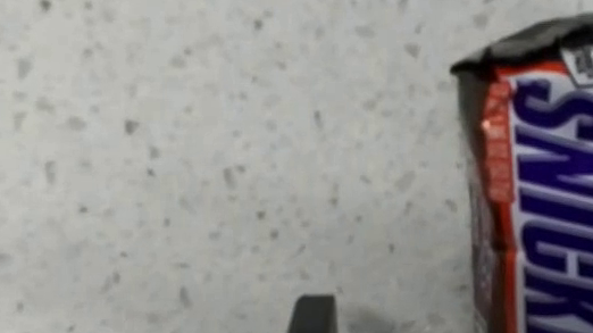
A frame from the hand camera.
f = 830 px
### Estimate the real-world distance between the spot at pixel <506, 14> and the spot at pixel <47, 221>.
0.102 meters

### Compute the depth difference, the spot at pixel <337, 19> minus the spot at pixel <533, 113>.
0.022 meters

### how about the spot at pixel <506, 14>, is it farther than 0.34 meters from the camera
no

